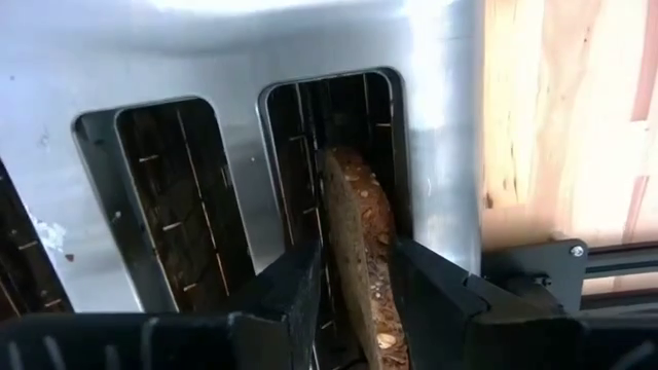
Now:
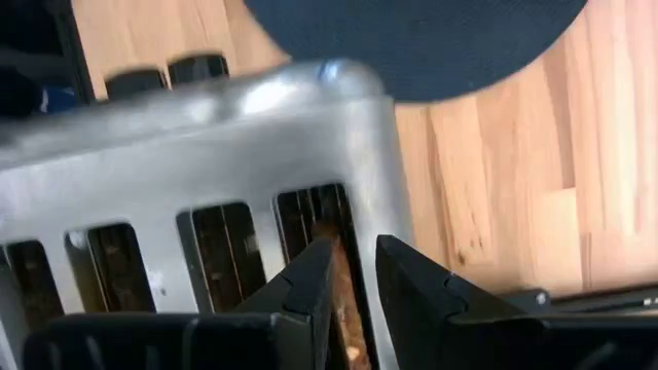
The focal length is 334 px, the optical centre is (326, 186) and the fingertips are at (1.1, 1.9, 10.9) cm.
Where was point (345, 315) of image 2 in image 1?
[382, 290]
